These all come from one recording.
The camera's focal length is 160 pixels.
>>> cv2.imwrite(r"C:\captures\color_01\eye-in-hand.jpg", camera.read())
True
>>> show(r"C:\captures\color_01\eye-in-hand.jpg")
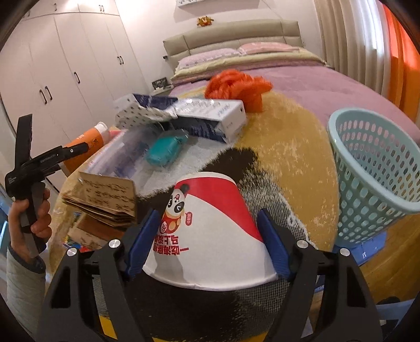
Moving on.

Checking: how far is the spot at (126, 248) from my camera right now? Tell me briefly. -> About 3 inches from the camera.
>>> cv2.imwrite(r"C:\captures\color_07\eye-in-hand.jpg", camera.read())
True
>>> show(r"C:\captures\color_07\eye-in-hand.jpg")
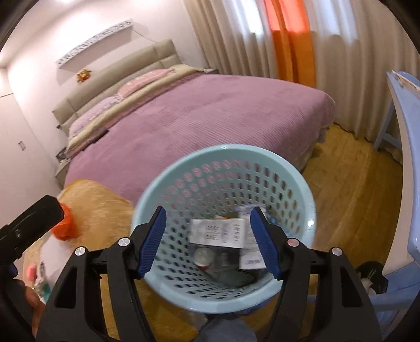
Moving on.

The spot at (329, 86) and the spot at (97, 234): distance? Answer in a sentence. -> That's roughly 70 inches.
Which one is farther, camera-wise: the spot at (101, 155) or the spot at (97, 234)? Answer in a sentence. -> The farther one is the spot at (101, 155).
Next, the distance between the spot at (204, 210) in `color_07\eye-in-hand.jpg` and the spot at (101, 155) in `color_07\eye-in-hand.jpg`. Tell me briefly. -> Around 36 inches.
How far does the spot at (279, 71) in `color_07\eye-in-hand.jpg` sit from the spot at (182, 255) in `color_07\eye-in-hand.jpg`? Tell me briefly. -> Looks like 72 inches.
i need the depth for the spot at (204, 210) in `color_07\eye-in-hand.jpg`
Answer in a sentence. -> The camera is 15 inches from the spot at (204, 210) in `color_07\eye-in-hand.jpg`.
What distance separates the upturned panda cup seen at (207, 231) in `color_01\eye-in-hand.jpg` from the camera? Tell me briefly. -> Roughly 3 inches.
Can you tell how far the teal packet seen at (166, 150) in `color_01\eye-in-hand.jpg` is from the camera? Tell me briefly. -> About 8 inches.
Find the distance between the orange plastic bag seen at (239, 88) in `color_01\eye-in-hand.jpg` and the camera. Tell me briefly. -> Looks like 9 inches.
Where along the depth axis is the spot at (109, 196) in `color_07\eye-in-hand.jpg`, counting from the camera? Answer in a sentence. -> It's roughly 11 inches from the lens.
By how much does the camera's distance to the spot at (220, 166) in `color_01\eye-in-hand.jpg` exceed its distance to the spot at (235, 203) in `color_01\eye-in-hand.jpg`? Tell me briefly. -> Roughly 3 inches farther from the camera.
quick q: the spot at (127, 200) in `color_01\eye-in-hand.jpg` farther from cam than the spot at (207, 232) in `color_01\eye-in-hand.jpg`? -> yes
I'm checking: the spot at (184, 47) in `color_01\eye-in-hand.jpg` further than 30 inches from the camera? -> yes
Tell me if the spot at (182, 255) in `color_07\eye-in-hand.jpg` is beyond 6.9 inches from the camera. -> yes
